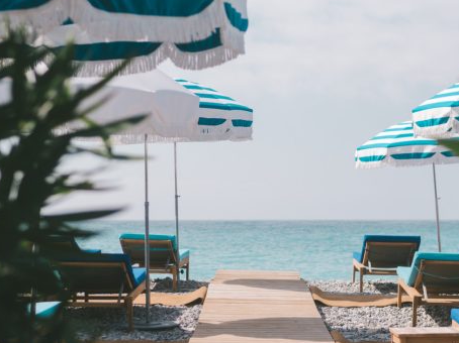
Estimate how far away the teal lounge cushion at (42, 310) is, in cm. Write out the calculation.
Edge pixels: (27, 309), (59, 309)
Actual span ≈ 25.6 cm
Span in pixels = 59 - 27 = 32 px
Focal length ≈ 750 px
Depth = focal length × actual span / span in pixels = 750 × 25.6 / 32 = 600.0 cm
